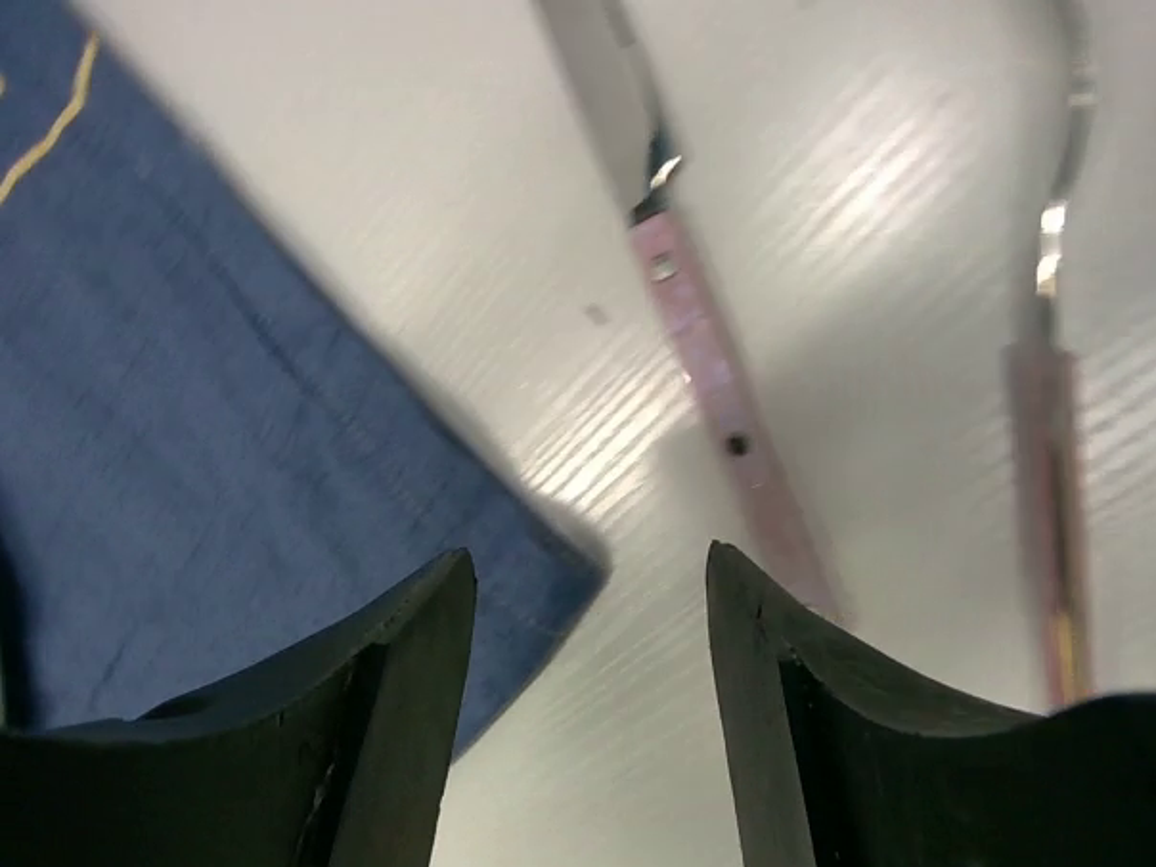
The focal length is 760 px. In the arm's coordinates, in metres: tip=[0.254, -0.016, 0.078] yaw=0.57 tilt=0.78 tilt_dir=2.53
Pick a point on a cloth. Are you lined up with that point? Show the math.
Cloth: at (222, 473)
Spot straight below the gripper: (669, 505)
Gap right in the picture ≈ -0.145 m
Gap up in the picture ≈ 0.003 m
Picture right, in the arm's axes = (cos(yaw), sin(yaw)) = (cos(0.57), sin(0.57)) = (0.842, 0.540)
Picture up, in the arm's axes = (-sin(yaw), cos(yaw)) = (-0.540, 0.842)
Move = gap right × picture right + gap up × picture up = -0.145 × (0.842, 0.540) + 0.003 × (-0.540, 0.842) = (-0.124, -0.076) m
New position = tip + move = (0.254, -0.016) + (-0.124, -0.076) = (0.130, -0.092) m
Length of the move = √((-0.124)² + (-0.076)²) = 0.145 m
Lined up (within 0.02 m)? 0.145 ≥ 0.02, so no
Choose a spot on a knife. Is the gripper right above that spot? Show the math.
Knife: at (601, 52)
Spot straight below the gripper: (669, 505)
Gap right in the picture ≈ -0.015 m
Gap up in the picture ≈ 0.112 m
Picture right, in the arm's axes = (cos(yaw), sin(yaw)) = (cos(0.57), sin(0.57)) = (0.842, 0.540)
Picture up, in the arm's axes = (-sin(yaw), cos(yaw)) = (-0.540, 0.842)
Move = gap right × picture right + gap up × picture up = -0.015 × (0.842, 0.540) + 0.112 × (-0.540, 0.842) = (-0.073, 0.086) m
New position = tip + move = (0.254, -0.016) + (-0.073, 0.086) = (0.181, 0.070) m
Length of the move = √((-0.073)² + 0.086²) = 0.113 m
Lined up (within 0.02 m)? 0.113 ≥ 0.02, so no
